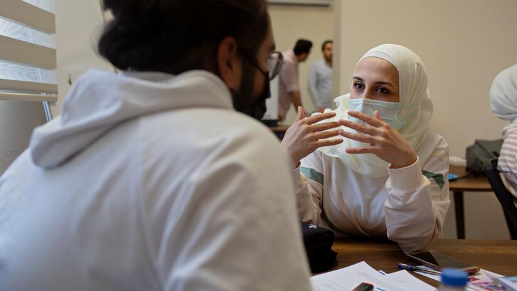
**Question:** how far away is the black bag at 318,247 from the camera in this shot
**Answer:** About 1.423 meters from the camera.

